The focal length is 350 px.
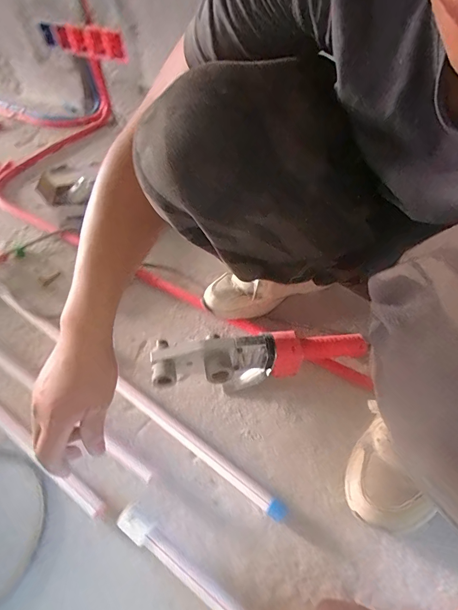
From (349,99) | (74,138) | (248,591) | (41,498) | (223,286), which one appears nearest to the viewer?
(349,99)

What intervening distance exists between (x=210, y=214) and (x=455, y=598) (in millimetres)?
484

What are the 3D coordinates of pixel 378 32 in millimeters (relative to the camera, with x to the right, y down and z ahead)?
(93, -168, 219)

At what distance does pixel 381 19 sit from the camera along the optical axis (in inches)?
8.46

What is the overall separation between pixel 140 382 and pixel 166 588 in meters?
0.279

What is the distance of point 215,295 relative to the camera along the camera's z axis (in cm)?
64.2

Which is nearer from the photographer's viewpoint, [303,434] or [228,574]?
[228,574]

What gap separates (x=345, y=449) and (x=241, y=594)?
221mm

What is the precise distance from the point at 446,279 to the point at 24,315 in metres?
0.719

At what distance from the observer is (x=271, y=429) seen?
0.514 meters

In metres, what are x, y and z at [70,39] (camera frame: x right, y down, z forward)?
(-0.569, -0.951, 1.295)

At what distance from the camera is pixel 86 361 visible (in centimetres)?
37.1

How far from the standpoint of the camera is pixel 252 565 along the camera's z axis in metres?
0.398

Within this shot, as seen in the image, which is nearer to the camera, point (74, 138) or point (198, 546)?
point (198, 546)

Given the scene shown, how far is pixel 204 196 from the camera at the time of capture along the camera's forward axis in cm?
25.7

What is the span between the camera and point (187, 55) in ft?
1.035

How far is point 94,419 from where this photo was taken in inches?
14.92

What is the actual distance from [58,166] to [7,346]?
0.722 metres

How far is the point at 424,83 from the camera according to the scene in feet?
0.699

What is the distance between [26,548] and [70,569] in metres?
0.064

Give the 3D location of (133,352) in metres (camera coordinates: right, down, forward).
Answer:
(-0.170, 0.087, 0.627)

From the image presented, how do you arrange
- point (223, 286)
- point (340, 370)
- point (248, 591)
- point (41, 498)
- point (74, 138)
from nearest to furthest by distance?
1. point (248, 591)
2. point (41, 498)
3. point (340, 370)
4. point (223, 286)
5. point (74, 138)
